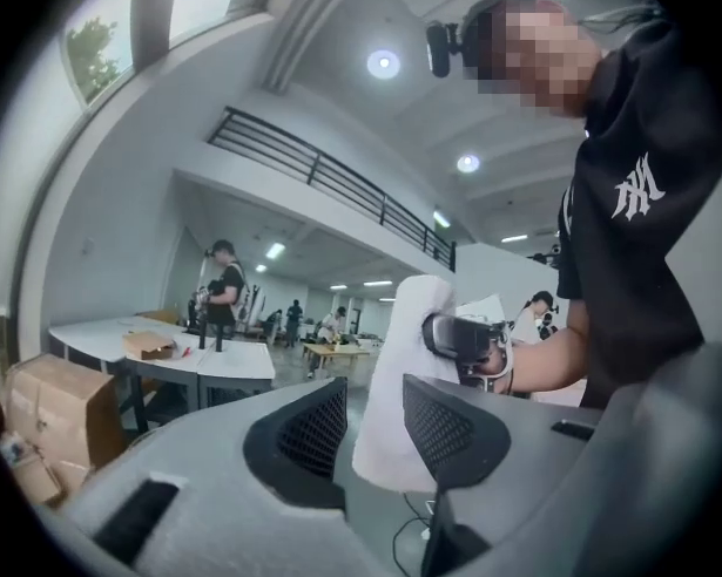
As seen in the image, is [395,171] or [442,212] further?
[442,212]

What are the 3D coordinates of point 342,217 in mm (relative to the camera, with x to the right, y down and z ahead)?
(-296, -1103, 2644)

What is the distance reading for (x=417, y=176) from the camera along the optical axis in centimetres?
404.6

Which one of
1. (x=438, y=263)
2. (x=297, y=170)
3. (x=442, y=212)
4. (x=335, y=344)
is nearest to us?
(x=297, y=170)

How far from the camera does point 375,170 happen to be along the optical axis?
11.195ft

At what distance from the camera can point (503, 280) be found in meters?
3.63

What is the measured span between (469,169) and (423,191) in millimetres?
1348

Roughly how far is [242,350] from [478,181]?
6.72 metres

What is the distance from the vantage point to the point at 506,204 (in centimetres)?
472.7

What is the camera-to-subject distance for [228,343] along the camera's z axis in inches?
47.21

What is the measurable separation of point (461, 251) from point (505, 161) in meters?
2.94

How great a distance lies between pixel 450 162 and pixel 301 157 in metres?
4.16

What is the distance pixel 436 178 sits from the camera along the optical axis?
4.40 m

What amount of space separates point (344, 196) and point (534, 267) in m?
4.45

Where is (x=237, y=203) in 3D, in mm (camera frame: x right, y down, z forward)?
(-2064, -1414, 2490)

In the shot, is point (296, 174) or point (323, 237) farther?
point (323, 237)

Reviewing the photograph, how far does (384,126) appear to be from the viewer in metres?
3.28

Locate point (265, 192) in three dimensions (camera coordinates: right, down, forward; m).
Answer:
(-1.219, -1.216, 1.971)

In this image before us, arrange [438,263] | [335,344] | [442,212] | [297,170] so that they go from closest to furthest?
[297,170]
[335,344]
[438,263]
[442,212]

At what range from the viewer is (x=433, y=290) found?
0.13 m

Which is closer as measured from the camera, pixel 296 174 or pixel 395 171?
pixel 296 174

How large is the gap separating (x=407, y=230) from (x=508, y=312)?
3.06m

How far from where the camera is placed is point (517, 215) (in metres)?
4.93
